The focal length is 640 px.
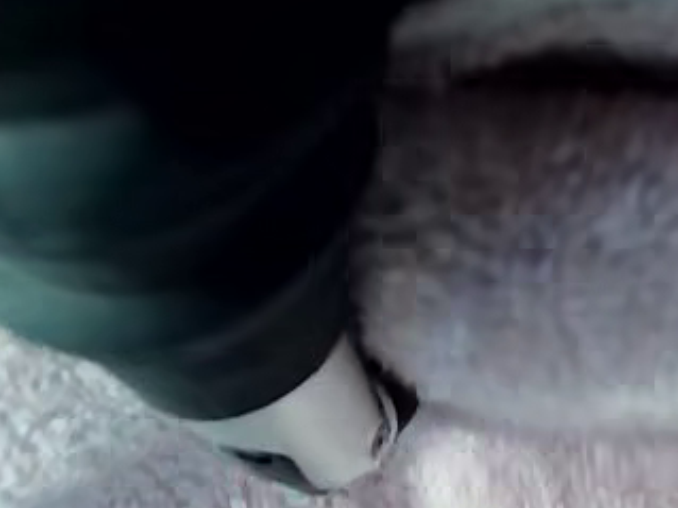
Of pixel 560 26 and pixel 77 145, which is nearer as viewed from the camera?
pixel 77 145

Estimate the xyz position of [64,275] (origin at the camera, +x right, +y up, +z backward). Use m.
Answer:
(-0.027, -0.003, -0.070)

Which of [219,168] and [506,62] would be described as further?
[506,62]

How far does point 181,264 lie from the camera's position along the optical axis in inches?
2.84

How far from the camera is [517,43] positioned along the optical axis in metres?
0.10

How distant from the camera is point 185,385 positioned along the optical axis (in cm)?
9.2

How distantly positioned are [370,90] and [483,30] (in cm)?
2.4

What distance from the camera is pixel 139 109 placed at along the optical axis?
5.2cm

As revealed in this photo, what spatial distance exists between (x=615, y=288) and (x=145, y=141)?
0.265 ft

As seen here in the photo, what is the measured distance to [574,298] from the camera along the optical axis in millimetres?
106

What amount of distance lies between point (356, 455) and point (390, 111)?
56mm

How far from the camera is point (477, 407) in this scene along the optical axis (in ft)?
0.35

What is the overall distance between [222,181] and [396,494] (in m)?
0.07

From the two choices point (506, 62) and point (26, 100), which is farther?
point (506, 62)

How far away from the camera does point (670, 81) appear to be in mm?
98

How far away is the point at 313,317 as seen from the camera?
93 millimetres

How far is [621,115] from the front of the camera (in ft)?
0.34

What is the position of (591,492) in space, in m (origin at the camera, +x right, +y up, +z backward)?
(0.043, -0.041, -0.103)

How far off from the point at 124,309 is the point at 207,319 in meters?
0.01

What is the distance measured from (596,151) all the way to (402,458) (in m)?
0.06

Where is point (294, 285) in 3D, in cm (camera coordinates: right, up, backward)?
(-0.6, -0.4, -8.8)
